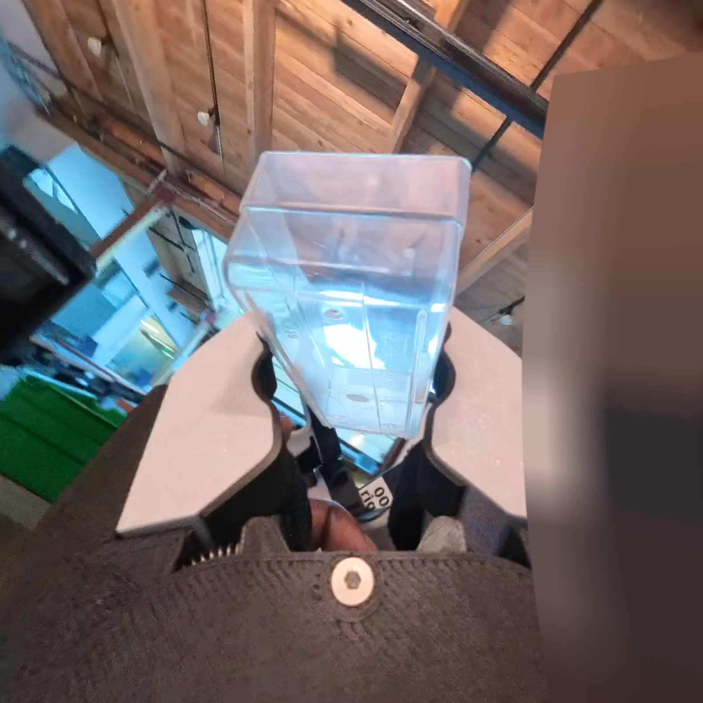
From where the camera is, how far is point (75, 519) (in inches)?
2.49

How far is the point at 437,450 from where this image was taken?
0.241 ft

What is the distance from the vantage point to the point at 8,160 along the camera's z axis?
14.544 feet

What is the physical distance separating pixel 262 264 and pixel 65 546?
0.192 feet

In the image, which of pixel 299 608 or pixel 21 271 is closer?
pixel 299 608

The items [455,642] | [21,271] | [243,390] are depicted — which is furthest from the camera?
[21,271]

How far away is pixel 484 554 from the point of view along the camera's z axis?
6.9 cm

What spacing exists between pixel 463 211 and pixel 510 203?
3.280 metres

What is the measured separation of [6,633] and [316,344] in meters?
0.072

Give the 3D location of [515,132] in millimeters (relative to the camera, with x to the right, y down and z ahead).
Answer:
(1143, -1527, 2373)

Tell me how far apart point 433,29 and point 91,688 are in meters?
2.440

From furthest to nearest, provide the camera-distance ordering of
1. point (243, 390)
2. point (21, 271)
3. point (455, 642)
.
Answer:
point (21, 271)
point (243, 390)
point (455, 642)

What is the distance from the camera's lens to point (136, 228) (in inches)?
177.64

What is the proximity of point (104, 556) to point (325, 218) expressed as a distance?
0.072 m

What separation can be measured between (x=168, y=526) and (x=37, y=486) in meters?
0.505

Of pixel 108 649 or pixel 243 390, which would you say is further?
pixel 243 390

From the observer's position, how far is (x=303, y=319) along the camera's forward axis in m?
0.088

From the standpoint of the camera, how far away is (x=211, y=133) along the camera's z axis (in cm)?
396.5

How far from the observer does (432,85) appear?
238.9 centimetres

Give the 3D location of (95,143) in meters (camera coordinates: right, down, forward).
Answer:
(-3.317, -2.742, 4.588)

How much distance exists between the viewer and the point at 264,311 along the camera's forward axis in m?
0.088

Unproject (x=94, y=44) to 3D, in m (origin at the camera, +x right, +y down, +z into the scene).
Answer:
(-2.501, -3.024, 3.391)

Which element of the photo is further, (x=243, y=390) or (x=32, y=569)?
(x=243, y=390)
